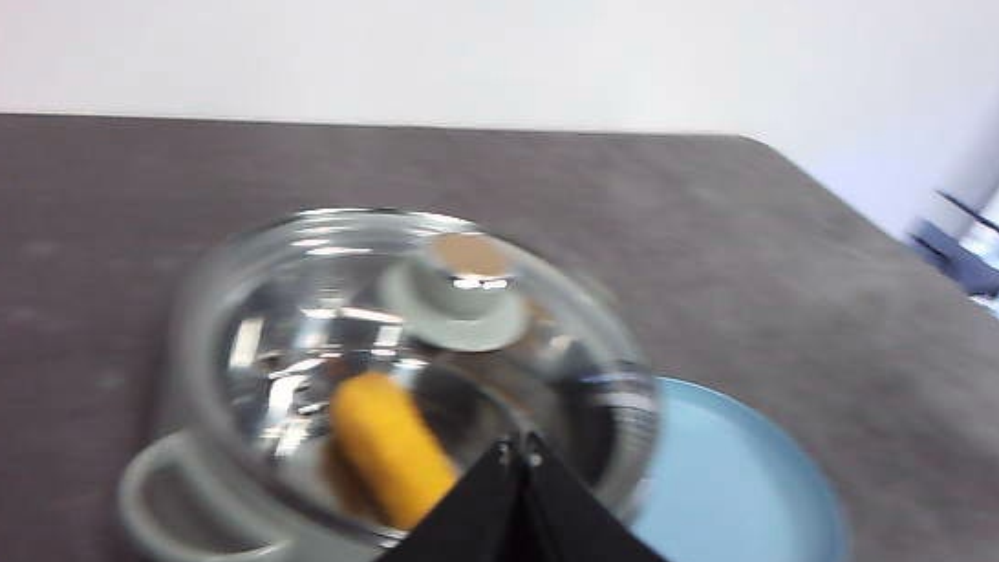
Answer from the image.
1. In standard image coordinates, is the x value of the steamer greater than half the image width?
no
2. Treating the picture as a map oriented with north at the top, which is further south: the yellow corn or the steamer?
the yellow corn
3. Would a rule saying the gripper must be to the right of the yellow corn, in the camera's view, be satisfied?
yes
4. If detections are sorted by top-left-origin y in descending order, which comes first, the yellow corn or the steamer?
the yellow corn
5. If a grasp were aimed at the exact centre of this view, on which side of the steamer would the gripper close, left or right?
right
